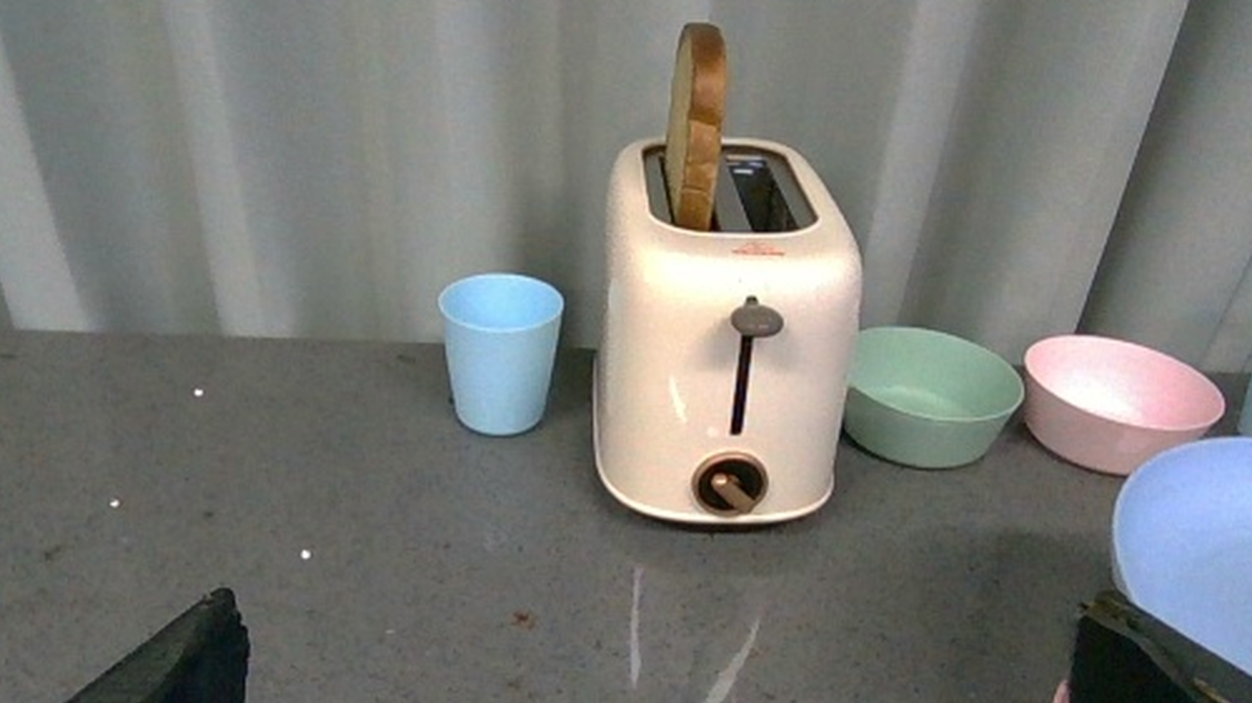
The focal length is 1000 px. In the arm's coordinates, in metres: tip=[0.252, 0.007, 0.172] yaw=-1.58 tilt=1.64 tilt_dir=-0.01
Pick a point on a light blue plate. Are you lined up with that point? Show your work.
Light blue plate: pixel (1235, 529)
Spot straight below the gripper: below the image
Offset right in the image ≈ 0.265 m
Offset up in the image ≈ 0.253 m
Image right, in the arm's axes = (cos(yaw), sin(yaw)) = (cos(-1.58), sin(-1.58)) = (-0.009, -1.000)
Image up, in the arm's axes = (-sin(yaw), cos(yaw)) = (1.000, -0.009)
Move = offset right · image right + offset up · image up = 0.265 · (-0.009, -1.000) + 0.253 · (1.000, -0.009) = (0.251, -0.267) m
New position = tip + move = (0.252, 0.007) + (0.251, -0.267) = (0.503, -0.260) m
Length of the move = √(0.251² + (-0.267)²) = 0.366 m
Lined up (within 0.02 m)? 0.366 ≥ 0.02, so no
